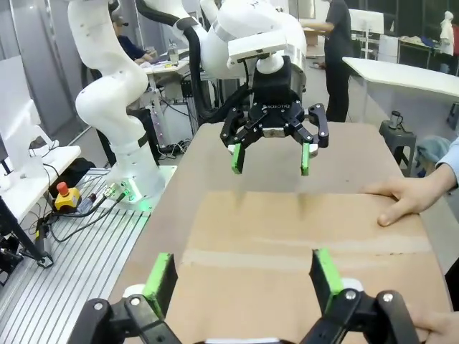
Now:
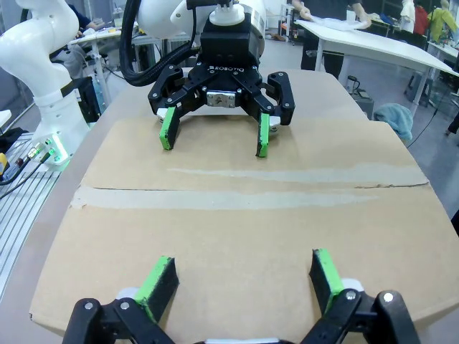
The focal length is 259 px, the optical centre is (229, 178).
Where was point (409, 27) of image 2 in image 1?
[449, 50]
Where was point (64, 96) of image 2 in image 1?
[140, 146]
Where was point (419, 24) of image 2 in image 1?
[458, 44]
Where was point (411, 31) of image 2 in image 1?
[451, 53]
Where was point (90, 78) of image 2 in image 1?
[148, 110]
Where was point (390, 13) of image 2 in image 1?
[430, 35]
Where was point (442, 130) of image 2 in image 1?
out of view
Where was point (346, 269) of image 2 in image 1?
hidden
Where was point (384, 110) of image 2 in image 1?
[426, 143]
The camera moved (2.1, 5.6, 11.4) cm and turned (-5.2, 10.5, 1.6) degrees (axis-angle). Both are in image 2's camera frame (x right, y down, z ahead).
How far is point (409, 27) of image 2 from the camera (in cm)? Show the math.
In image 1: (449, 50)
Lens distortion: too large to triangulate
Depth by eye ≈ 344.4 cm
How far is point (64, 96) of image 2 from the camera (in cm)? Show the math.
In image 1: (140, 146)
Lens distortion: too large to triangulate
Depth by eye ≈ 51.2 cm
